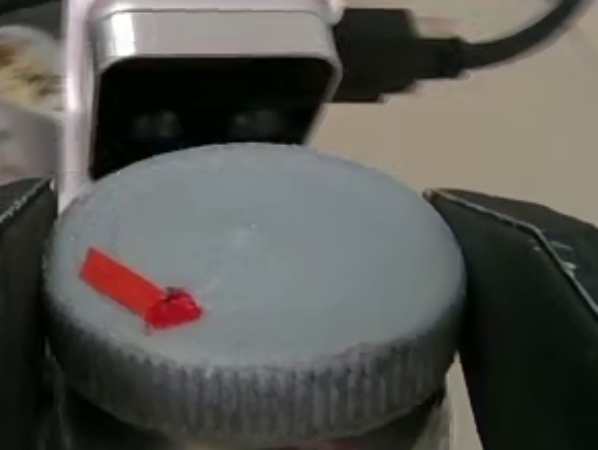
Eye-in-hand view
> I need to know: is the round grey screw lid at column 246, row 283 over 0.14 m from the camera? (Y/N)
N
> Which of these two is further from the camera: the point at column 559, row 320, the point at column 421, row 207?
The point at column 421, row 207
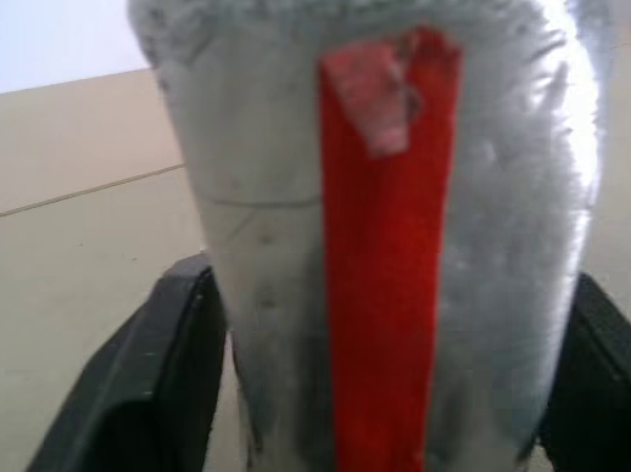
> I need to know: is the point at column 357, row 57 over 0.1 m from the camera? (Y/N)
N
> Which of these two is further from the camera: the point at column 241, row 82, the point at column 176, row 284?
The point at column 176, row 284
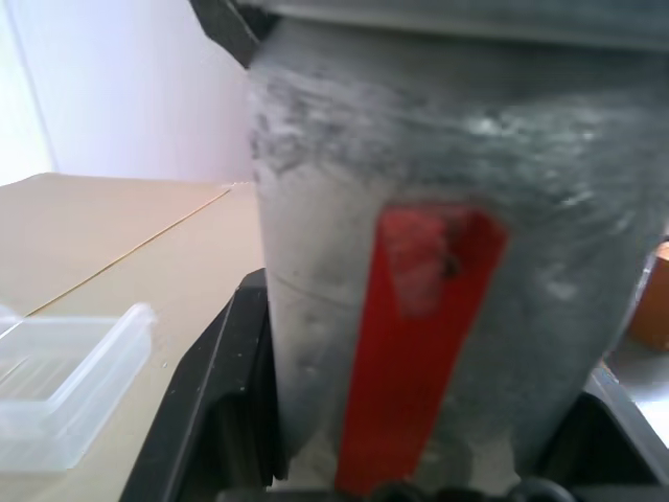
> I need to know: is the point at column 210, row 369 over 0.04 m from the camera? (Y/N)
Y
